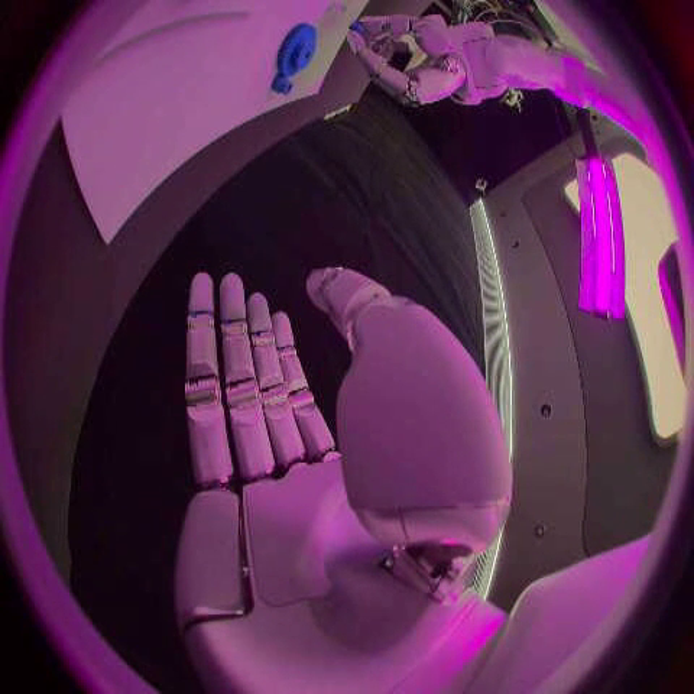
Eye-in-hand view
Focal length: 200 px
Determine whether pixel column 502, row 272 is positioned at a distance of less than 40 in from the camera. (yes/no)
no
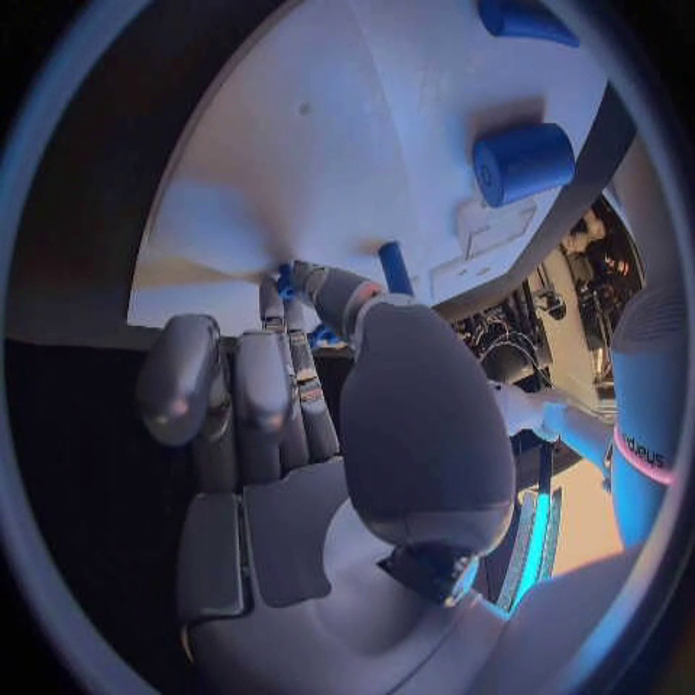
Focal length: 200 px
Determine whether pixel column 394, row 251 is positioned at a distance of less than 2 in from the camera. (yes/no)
no
